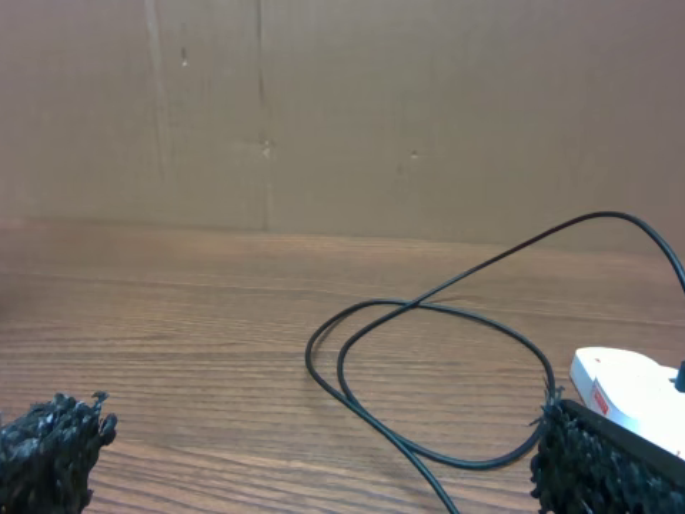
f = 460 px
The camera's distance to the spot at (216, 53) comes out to 55.3 cm.
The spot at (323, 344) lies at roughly 42.1 cm from the camera.
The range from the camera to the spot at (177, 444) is 31.7 cm.
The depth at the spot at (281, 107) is 57.3 cm.
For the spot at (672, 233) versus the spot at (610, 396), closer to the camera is the spot at (610, 396).
